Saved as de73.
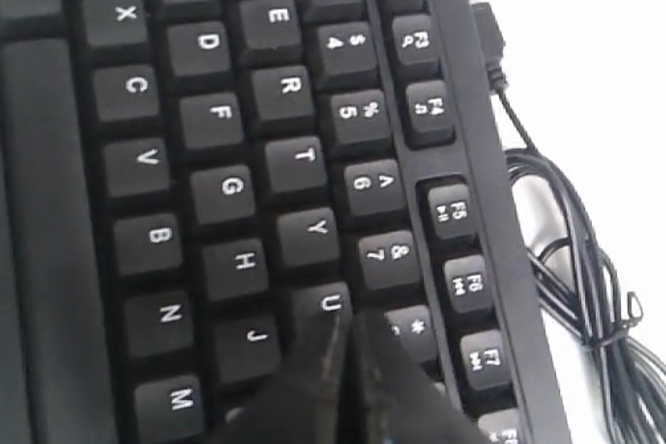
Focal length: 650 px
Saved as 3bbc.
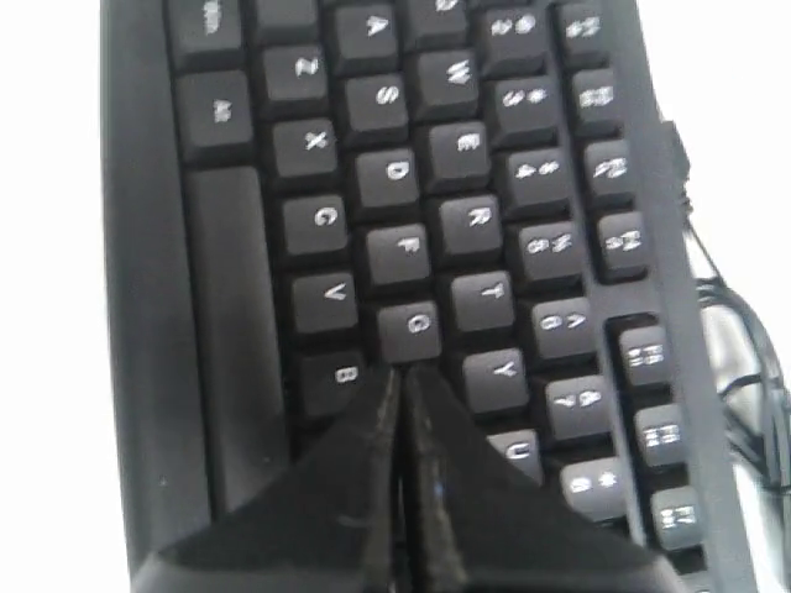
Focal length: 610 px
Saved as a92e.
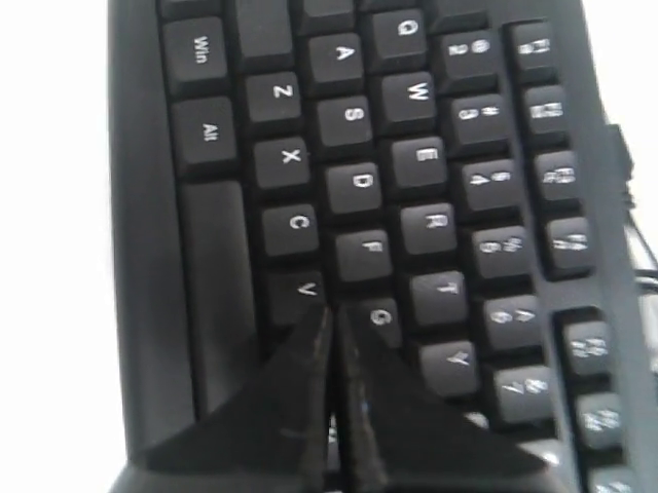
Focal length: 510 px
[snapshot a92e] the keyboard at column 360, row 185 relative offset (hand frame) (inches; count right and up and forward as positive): [0.3, 1.4, 1.3]
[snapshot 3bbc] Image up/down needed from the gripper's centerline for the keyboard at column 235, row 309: up
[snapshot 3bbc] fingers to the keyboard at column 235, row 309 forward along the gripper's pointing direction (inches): 1.1
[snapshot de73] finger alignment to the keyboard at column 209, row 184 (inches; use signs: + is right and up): [-1.3, 0.9]
